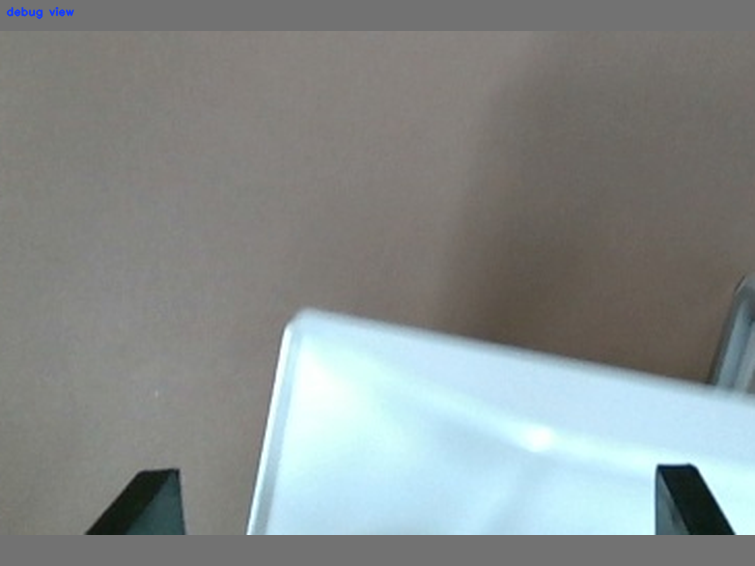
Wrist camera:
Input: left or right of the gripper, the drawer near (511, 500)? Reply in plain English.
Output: Measured against the claw, the drawer near (511, 500) lies right.
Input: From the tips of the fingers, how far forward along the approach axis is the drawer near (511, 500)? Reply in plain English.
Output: The along-axis distance from the fingertips to the drawer near (511, 500) works out to 0.081 m.
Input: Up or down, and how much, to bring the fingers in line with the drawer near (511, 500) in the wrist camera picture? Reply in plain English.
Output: Aligning the fingers with the drawer near (511, 500), as seen in the wrist camera, takes a vertical move of 0.047 m down.
